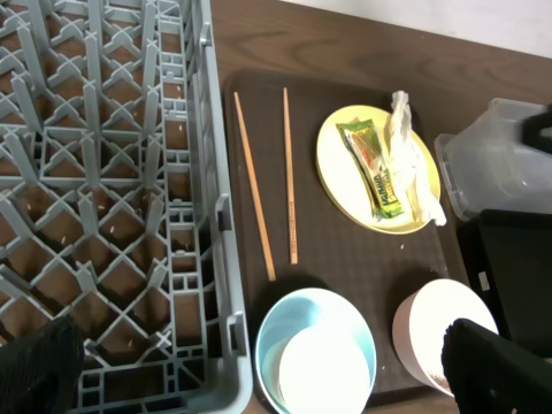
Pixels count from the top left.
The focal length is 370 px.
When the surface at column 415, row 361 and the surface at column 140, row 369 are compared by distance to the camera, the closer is the surface at column 140, row 369.
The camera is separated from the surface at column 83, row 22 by 41.0 cm.
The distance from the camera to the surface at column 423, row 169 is 51.7 cm.
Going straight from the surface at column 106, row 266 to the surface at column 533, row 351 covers 52.7 cm.
